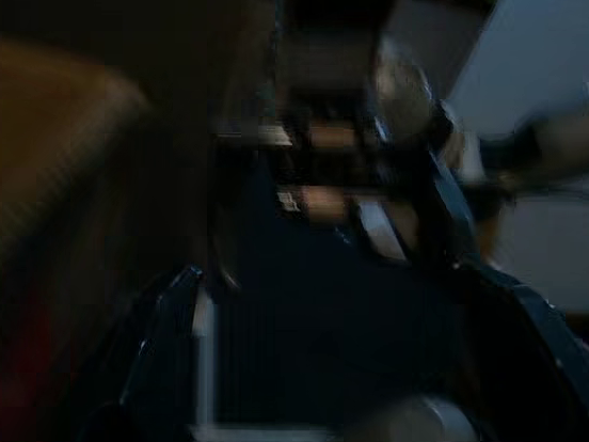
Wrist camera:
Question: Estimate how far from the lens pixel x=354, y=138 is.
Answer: 6.7 inches

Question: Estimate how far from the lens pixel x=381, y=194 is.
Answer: 6.8 inches

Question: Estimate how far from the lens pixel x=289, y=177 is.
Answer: 7.1 inches

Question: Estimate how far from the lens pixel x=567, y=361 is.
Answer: 2.8 inches

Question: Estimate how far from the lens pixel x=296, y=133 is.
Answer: 6.9 inches

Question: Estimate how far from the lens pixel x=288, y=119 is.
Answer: 6.8 inches

